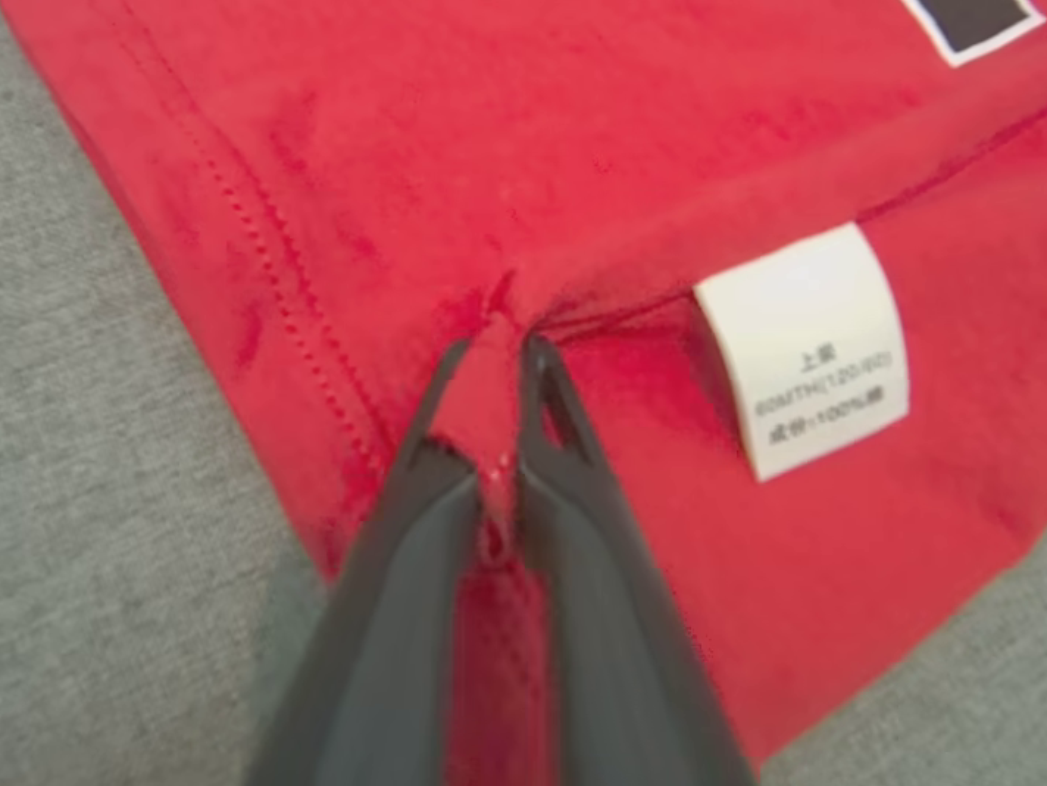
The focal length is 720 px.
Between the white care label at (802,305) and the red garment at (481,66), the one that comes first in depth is the white care label.
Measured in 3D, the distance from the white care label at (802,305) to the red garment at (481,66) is 6.5 cm.
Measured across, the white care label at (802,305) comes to 2.6 cm.
